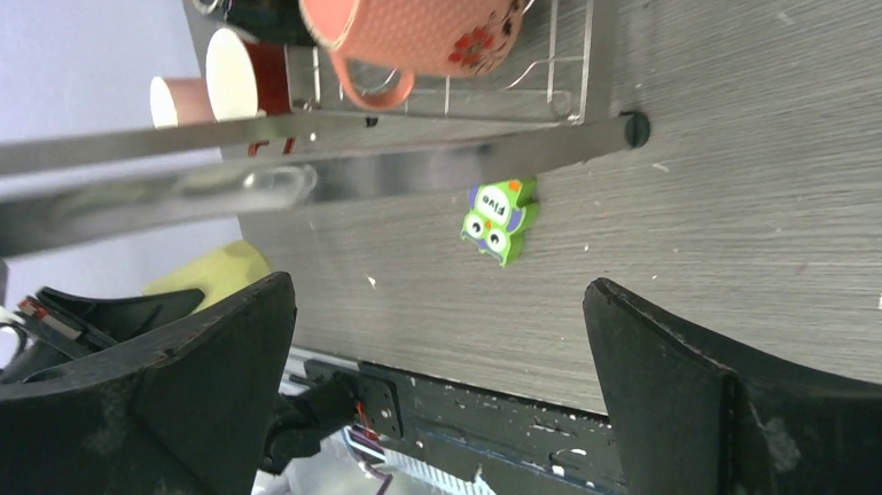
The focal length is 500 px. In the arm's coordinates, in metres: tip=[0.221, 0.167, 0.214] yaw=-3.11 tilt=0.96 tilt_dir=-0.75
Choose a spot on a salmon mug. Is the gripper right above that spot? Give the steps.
Salmon mug: pixel (412, 7)
Where the gripper would land: (691, 193)
Error right in the image ≈ -0.094 m
Error up in the image ≈ 0.097 m
Image right, in the arm's axes = (cos(yaw), sin(yaw)) = (cos(-3.11), sin(-3.11)) = (-1.000, -0.032)
Image up, in the arm's axes = (-sin(yaw), cos(yaw)) = (0.032, -1.000)
Move = error right × image right + error up × image up = -0.094 × (-1.000, -0.032) + 0.097 × (0.032, -1.000) = (0.097, -0.094) m
Target = tip + move = (0.221, 0.167) + (0.097, -0.094) = (0.318, 0.073) m
Distance to move = √(0.097² + (-0.094)²) = 0.135 m
Lined up (within 0.02 m)? 0.135 ≥ 0.02, so no
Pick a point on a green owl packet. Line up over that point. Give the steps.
Green owl packet: pixel (502, 213)
Where the gripper would land: (691, 193)
Error right in the image ≈ -0.124 m
Error up in the image ≈ -0.029 m
Image right, in the arm's axes = (cos(yaw), sin(yaw)) = (cos(-3.11), sin(-3.11)) = (-1.000, -0.032)
Image up, in the arm's axes = (-sin(yaw), cos(yaw)) = (0.032, -1.000)
Move = error right × image right + error up × image up = -0.124 × (-1.000, -0.032) + (-0.029) × (0.032, -1.000) = (0.123, 0.033) m
Target = tip + move = (0.221, 0.167) + (0.123, 0.033) = (0.344, 0.200) m
Distance to move = √(0.123² + 0.033²) = 0.127 m
Lined up to begin with (within 0.02 m)? 0.127 ≥ 0.02, so no
